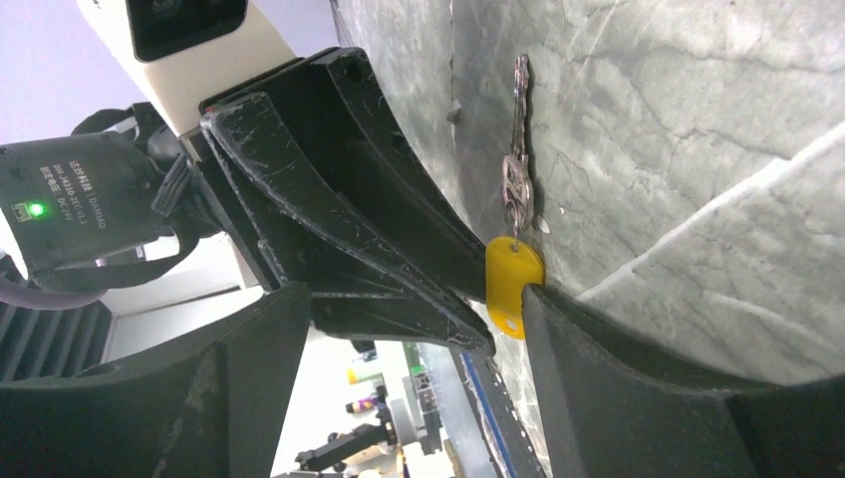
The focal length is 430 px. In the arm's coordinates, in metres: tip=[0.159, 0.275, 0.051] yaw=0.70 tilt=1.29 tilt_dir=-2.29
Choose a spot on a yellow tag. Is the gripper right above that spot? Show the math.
Yellow tag: at (514, 263)
Going straight down, the gripper lands at: (425, 288)
Gap right in the picture ≈ 0.002 m
Gap up in the picture ≈ 0.004 m
Picture right, in the arm's axes = (cos(yaw), sin(yaw)) = (cos(0.70), sin(0.70)) = (0.765, 0.644)
Picture up, in the arm's axes = (-sin(yaw), cos(yaw)) = (-0.644, 0.765)
Move = gap right · picture right + gap up · picture up = 0.002 · (0.765, 0.644) + 0.004 · (-0.644, 0.765) = (-0.001, 0.004) m
Goal = tip + move = (0.159, 0.275) + (-0.001, 0.004) = (0.158, 0.279) m
Distance to move = √((-0.001)² + 0.004²) = 0.004 m
Lined up (within 0.02 m)? 0.004 < 0.02, so yes
